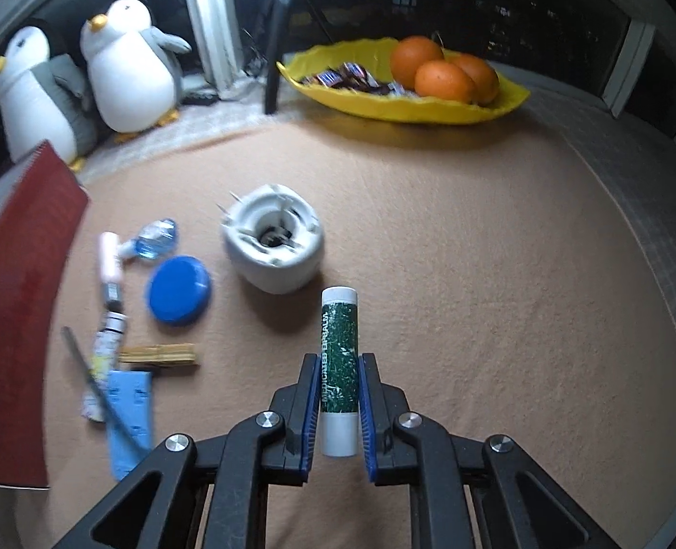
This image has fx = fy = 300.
<question>I'd like the distance from the camera to the point at 427,279. Measure in inches. Answer in a sentence.</question>
<answer>The point at 427,279 sits 7.9 inches from the camera.</answer>
<question>Quick sanity check: the lip balm tube near 338,371 more than 1.8 inches out from the camera?</question>
<answer>Yes.</answer>
<question>Please verify whether the lens is less than 4 inches from the desk near 506,250.</question>
<answer>No.</answer>
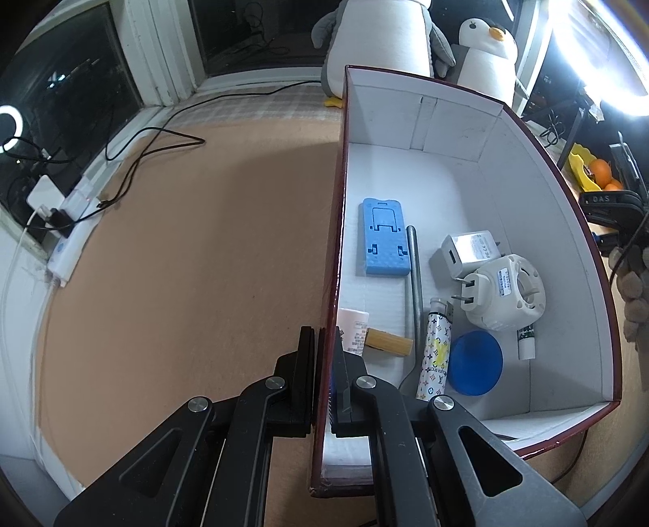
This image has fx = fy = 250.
<question>I'd like the distance from the camera to the round white plug adapter near 507,296. Measure in inches. Answer in a sentence.</question>
<answer>The round white plug adapter near 507,296 sits 5.3 inches from the camera.</answer>
<question>Quick sanity check: the blue disc near 476,362 more than 4 inches out from the camera?</question>
<answer>Yes.</answer>
<question>Please verify whether the lens is less than 10 inches from the blue phone stand near 382,239.</question>
<answer>Yes.</answer>
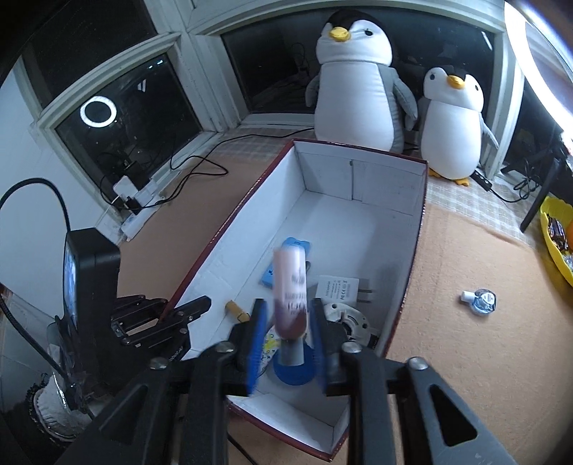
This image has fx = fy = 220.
<question>I'd like the distance from the camera to the pink bottle near 290,286. Measure in inches. Answer in a sentence.</question>
<answer>The pink bottle near 290,286 sits 4.7 inches from the camera.</answer>
<question>Quick sanity check: the point at 370,403 more than 1 inch out from the camera?</question>
<answer>Yes.</answer>
<question>Please verify whether the lens is less than 10 inches from the point at 324,179.</question>
<answer>No.</answer>
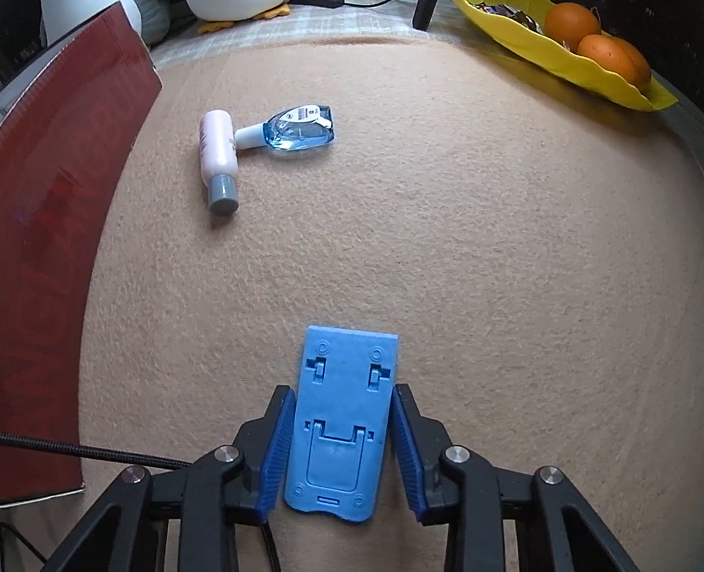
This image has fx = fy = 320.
<question>I'd like the distance from the camera to the blue phone stand near 342,418. Measure in inches. Answer in a sentence.</question>
<answer>The blue phone stand near 342,418 sits 4.5 inches from the camera.</answer>
<question>Quick sanity check: the pink bottle near 217,157 more than 13 inches out from the camera?</question>
<answer>No.</answer>
<question>Please verify whether the lens is less than 10 inches from the blue bottle near 296,127.</question>
<answer>Yes.</answer>
